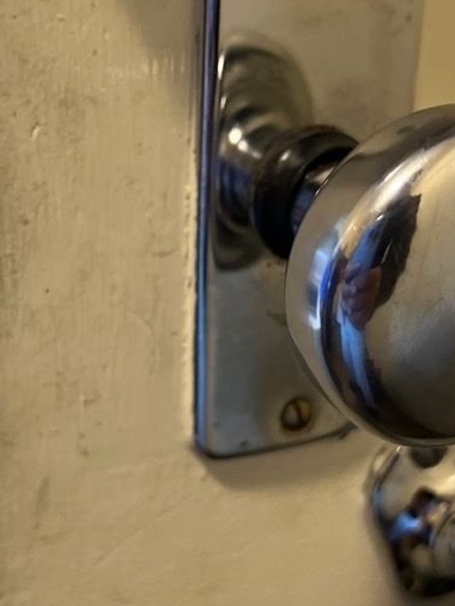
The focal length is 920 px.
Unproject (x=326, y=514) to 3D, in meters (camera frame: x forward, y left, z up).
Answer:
(0.21, -0.02, -0.05)

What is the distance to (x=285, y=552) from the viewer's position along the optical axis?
21 centimetres

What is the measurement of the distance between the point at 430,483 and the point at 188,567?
6 cm

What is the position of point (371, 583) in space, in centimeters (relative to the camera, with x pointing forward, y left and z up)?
(23, -3, -7)

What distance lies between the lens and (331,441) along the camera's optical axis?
0.21 metres

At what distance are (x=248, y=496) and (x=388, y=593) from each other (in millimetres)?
52

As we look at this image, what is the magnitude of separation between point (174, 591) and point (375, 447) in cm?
6

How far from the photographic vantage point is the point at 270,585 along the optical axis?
0.21m

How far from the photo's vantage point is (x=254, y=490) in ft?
0.66

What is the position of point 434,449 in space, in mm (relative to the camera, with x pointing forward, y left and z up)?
(212, -47, -33)

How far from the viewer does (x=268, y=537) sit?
208 mm

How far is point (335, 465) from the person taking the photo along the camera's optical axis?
0.69 feet

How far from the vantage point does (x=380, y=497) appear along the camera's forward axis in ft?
0.71

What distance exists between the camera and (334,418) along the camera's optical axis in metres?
0.20

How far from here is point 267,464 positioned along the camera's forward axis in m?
0.20

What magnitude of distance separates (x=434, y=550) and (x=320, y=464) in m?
0.04
